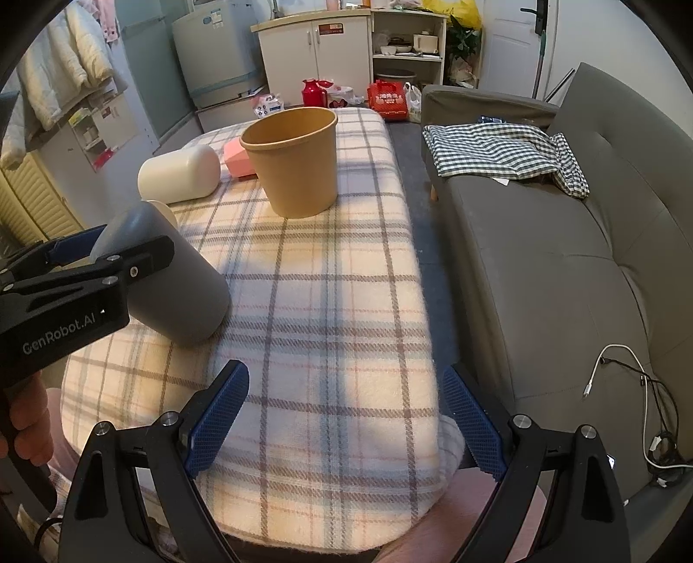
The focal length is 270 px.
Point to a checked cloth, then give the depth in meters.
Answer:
(502, 151), 0.614 meters

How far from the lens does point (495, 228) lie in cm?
50.9

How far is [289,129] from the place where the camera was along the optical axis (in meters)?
0.236

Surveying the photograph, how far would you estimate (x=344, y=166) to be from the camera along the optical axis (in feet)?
0.984

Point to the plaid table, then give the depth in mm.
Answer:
(338, 303), 201 mm

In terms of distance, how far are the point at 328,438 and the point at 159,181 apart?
1.091 ft

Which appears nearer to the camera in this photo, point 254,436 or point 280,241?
point 254,436

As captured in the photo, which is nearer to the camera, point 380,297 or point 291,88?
point 380,297

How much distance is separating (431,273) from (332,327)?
691 mm

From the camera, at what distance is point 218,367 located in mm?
178

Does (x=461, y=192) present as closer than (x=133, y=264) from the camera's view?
No

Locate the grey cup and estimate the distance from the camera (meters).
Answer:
[182, 295], 0.149 meters

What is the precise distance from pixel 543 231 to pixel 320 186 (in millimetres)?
554

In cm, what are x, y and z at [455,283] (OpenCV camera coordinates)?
(33.9, -2.4, 78.9)

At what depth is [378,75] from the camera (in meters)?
1.349

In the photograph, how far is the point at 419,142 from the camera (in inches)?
51.44

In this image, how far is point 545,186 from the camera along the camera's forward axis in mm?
587

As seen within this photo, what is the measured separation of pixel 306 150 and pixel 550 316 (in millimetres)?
483

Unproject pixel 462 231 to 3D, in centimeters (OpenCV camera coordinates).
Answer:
(25.7, -13.3, 54.8)

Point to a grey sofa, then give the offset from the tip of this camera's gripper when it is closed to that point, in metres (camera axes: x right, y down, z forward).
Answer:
(563, 242), offset (0.515, -0.152, 0.347)

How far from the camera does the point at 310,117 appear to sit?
0.226 meters
